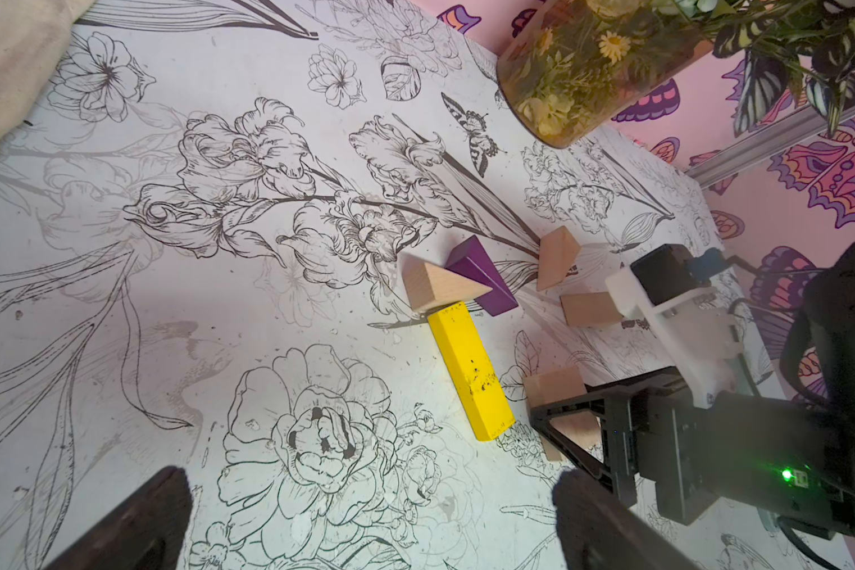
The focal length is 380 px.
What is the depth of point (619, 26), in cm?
37.8
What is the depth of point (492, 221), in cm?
37.0
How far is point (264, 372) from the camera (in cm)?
21.6
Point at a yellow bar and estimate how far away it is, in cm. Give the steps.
Location: (491, 417)
Edge pixels: (452, 380), (491, 364)
Size in the image = √((491 − 452)² + (380 − 364)²) = 42 px
Actual size ≈ 3.2 cm
Distance from the camera = focal length × actual size / size in the image = 380 × 3.2 / 42 = 29.0 cm
